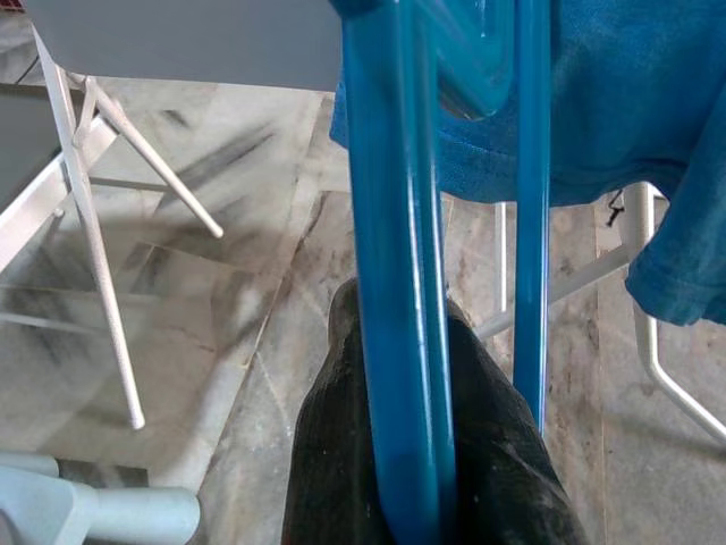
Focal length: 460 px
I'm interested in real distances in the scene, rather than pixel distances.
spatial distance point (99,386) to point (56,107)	0.514 m
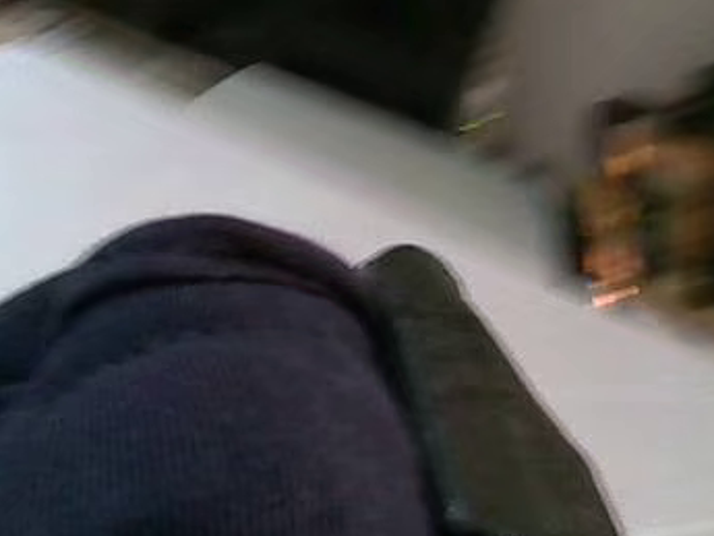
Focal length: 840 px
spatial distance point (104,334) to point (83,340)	0.002 m
